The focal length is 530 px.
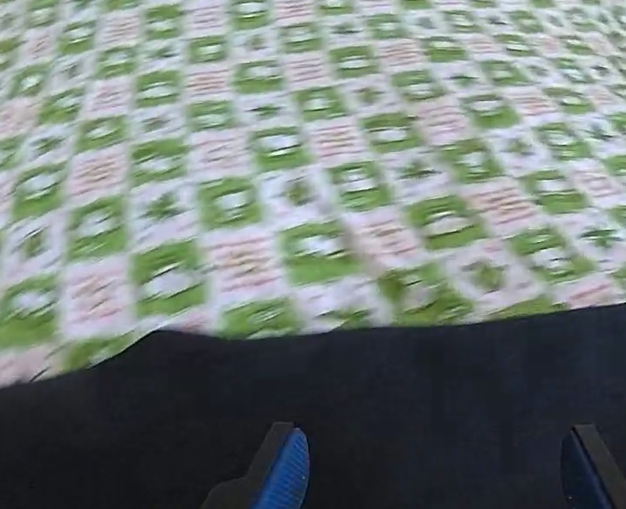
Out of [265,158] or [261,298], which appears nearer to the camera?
[261,298]

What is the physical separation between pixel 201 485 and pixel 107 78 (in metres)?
0.35

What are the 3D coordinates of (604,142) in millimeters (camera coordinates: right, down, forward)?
(228, -95, 373)

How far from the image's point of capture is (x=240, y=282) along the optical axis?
275mm

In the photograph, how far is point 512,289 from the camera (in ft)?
0.87

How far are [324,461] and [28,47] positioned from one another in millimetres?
446

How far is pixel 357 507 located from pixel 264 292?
12.4 centimetres

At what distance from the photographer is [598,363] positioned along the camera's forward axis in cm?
20.5

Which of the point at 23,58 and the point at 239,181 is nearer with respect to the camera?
the point at 239,181

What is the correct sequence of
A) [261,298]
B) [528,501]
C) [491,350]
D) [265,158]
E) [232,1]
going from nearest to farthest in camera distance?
[528,501] < [491,350] < [261,298] < [265,158] < [232,1]

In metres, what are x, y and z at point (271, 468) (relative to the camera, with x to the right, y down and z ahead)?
(-0.009, 0.041, 0.097)

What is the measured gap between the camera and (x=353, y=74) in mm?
404

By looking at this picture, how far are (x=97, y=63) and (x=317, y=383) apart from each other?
0.36m

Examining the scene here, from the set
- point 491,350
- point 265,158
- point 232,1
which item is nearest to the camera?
point 491,350

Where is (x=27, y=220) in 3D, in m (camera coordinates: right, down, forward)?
(-0.183, -0.024, 0.303)

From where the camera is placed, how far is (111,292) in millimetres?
271

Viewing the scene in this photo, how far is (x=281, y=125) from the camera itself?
36.4cm

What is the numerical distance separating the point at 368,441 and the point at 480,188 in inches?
7.59

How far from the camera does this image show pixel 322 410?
0.20 m

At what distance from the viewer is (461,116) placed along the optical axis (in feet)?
1.24

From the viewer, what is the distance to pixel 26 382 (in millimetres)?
223

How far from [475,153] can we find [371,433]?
0.23 m

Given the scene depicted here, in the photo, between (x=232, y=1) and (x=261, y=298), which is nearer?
(x=261, y=298)
